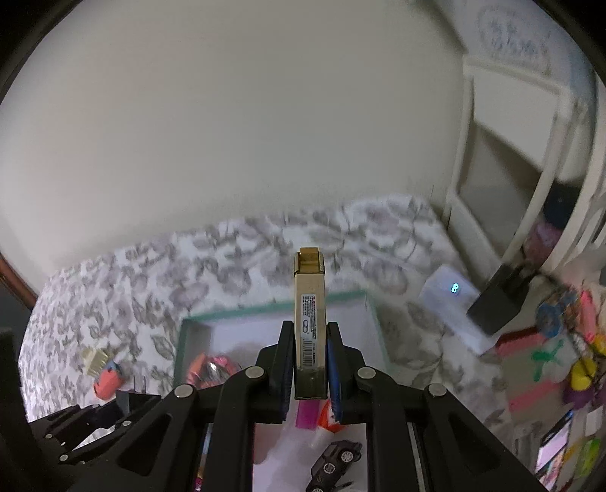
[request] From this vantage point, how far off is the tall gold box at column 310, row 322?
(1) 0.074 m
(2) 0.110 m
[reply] 2
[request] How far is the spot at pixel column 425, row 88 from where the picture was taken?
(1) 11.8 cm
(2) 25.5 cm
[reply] 2
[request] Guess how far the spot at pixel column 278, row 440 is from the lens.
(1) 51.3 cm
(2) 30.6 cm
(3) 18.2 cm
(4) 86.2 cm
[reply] 3
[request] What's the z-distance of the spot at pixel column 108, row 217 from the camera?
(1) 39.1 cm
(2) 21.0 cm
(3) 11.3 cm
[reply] 1
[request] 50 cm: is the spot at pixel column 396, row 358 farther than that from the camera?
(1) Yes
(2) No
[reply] 2
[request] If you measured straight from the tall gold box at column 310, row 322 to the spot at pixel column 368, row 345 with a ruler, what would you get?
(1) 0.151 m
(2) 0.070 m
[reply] 1
